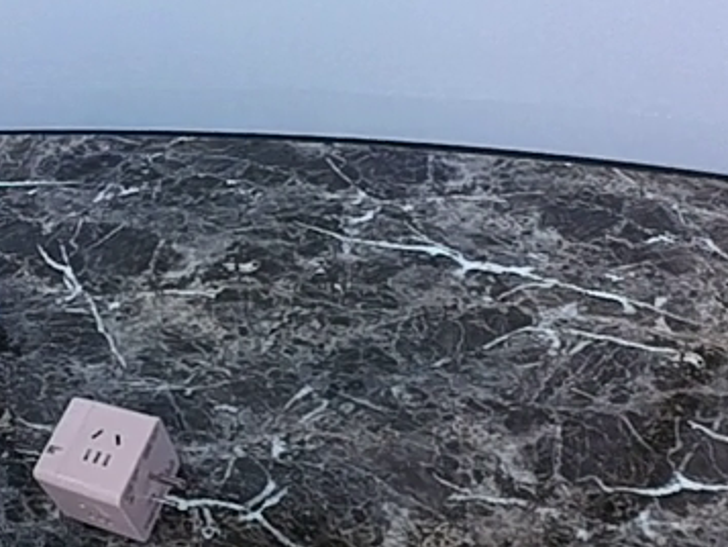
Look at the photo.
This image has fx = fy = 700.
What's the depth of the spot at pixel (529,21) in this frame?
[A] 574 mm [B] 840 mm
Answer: A
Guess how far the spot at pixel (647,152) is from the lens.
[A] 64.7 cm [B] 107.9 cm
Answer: A
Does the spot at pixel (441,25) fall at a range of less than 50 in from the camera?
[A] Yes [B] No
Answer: A
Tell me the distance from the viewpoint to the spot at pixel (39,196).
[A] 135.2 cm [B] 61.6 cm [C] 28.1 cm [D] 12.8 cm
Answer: B
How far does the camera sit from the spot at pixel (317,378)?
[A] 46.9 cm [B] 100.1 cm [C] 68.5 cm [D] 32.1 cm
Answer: A
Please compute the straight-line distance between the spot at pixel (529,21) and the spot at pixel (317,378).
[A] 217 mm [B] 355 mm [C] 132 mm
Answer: B
